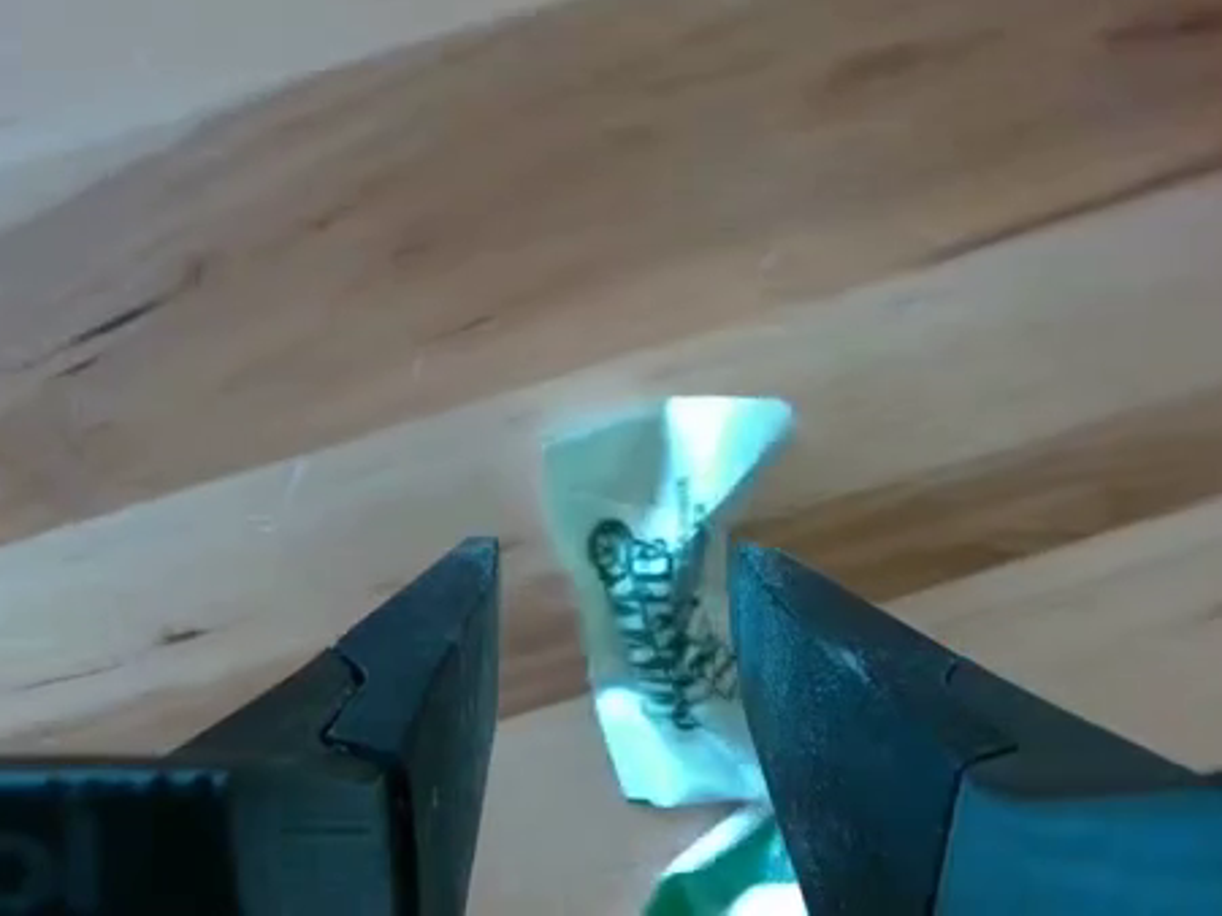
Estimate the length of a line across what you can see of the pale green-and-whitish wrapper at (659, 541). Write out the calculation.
Actual size ~ 5.7 cm
Edge pixels: (641, 802), (670, 399)
Apparent size = sqrt((670 - 641)**2 + (802 - 399)**2) = 404 px
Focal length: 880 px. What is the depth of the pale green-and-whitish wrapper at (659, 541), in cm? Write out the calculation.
Distance from the camera = focal length * actual size / apparent size = 880 * 5.7 / 404 = 12.4 cm
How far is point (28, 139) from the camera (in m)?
0.105
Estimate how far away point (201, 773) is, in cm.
3.5
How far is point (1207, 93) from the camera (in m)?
0.113
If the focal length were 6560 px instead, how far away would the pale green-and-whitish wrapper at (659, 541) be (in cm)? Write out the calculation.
Distance from the camera = focal length * actual size / apparent size = 6560 * 5.7 / 404 = 92.6 cm
